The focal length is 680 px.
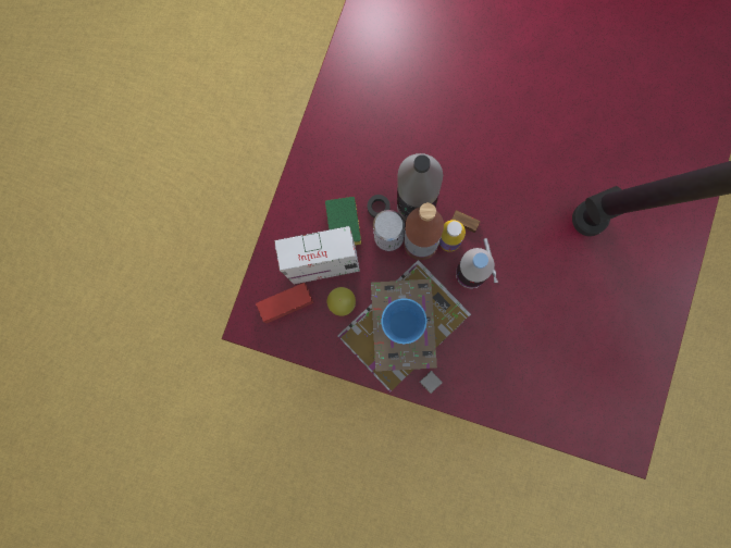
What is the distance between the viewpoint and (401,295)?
144.6 cm

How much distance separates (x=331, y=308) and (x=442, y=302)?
0.785 feet

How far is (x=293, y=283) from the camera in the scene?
151.0cm

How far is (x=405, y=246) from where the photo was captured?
150.1 centimetres

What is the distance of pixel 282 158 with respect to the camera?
2.282 metres

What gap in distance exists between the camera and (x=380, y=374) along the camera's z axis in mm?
1443

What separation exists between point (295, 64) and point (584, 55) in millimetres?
1083

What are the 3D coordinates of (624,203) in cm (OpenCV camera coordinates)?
(48.6, -13.2, 125.2)

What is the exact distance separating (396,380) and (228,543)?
1013mm

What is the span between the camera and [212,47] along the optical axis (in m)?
2.352

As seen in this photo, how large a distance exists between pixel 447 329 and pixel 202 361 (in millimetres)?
1023

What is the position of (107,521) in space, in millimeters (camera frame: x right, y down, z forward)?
(-790, 758, 2125)

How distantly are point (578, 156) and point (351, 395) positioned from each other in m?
1.041

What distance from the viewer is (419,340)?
4.689ft

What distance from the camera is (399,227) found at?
141.1 centimetres

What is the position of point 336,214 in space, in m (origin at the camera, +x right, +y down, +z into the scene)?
(-0.063, -0.131, 1.505)

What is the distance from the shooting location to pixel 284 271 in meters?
1.352
